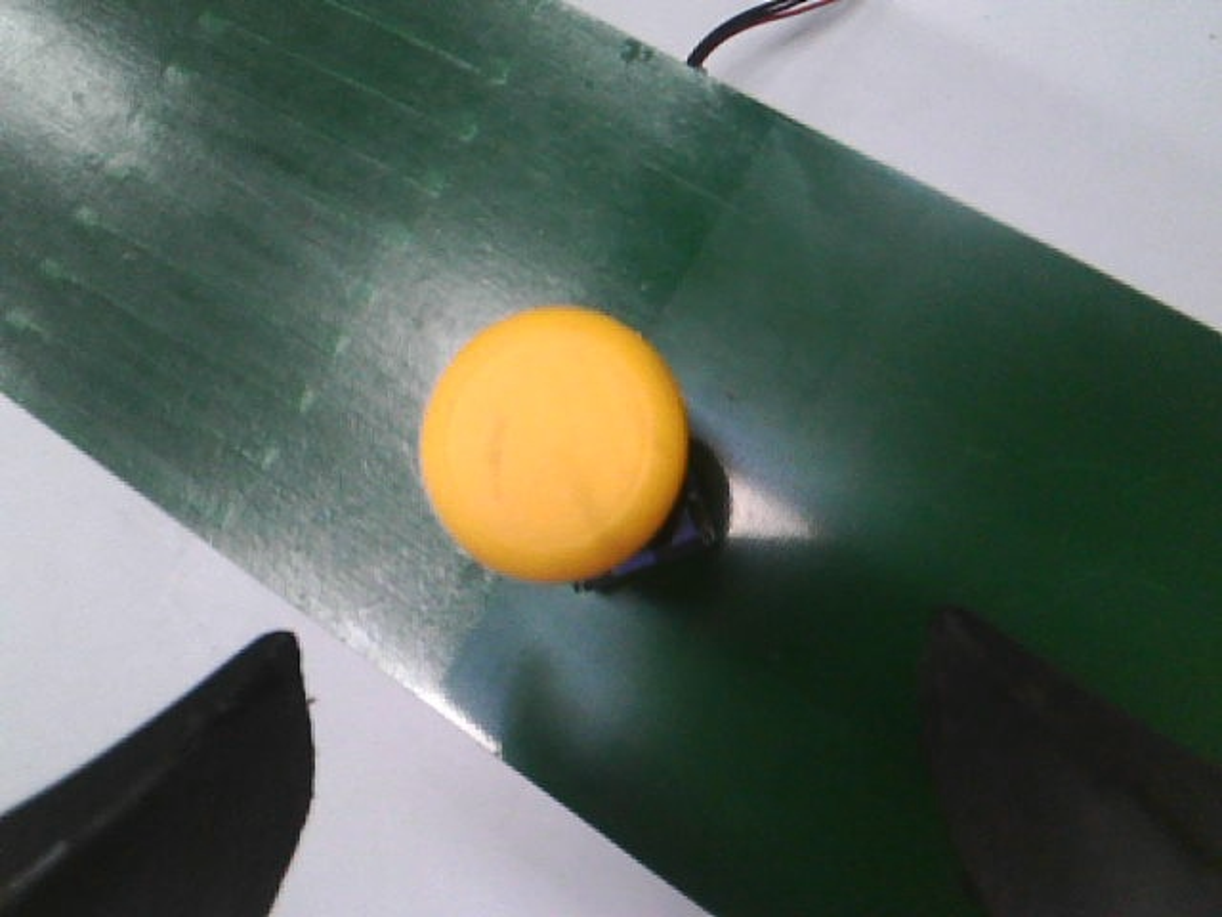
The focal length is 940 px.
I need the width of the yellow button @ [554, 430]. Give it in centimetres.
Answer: Around 4.1 cm.
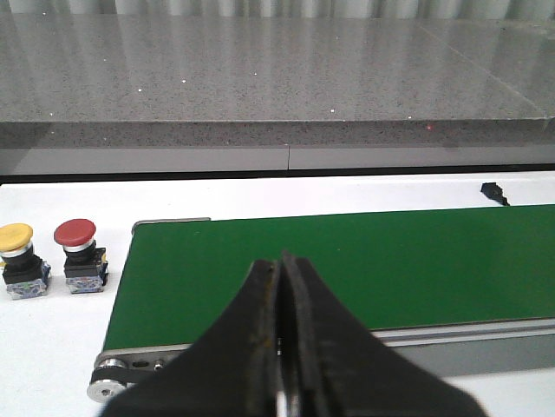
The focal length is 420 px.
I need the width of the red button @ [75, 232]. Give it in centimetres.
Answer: Around 3.7 cm.
